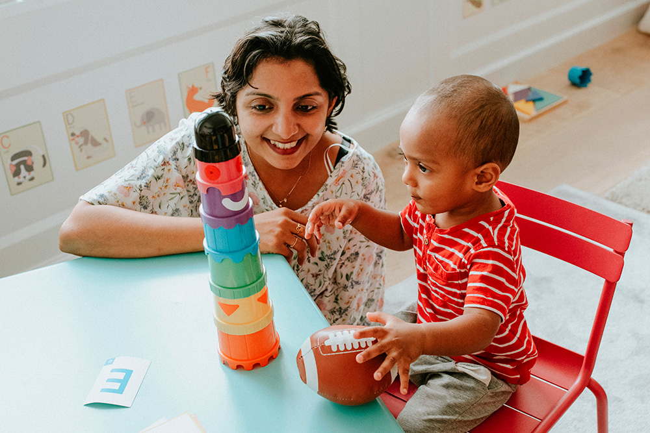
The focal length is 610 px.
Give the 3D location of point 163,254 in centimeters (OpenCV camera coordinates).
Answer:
(-31, 7, 116)

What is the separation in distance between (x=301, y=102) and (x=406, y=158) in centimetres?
30

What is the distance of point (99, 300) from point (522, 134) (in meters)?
2.71

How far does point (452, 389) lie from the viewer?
3.74 ft

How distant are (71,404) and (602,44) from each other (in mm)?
4224

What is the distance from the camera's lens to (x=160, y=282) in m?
1.10

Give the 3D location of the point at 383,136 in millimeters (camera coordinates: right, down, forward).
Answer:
(305, -418, 3166)

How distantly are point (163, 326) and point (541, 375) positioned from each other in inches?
31.0

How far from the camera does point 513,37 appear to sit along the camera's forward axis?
11.8 ft

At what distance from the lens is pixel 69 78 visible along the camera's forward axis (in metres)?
2.05

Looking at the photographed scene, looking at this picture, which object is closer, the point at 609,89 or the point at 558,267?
the point at 558,267

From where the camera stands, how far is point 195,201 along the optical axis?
1431mm

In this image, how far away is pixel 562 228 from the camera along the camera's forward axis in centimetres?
129

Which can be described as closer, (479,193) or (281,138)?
(479,193)

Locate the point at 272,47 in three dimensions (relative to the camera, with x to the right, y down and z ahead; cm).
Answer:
(-11, -34, 123)

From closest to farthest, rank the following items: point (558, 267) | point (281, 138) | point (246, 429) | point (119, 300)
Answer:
point (246, 429) < point (119, 300) < point (281, 138) < point (558, 267)

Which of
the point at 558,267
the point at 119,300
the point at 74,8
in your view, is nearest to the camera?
the point at 119,300

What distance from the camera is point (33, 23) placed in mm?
1917

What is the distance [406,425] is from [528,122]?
103 inches

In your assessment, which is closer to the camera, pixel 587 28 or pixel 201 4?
pixel 201 4

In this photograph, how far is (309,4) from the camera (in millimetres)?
2570

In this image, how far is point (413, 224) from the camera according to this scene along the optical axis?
1233mm

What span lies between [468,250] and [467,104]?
0.25 meters
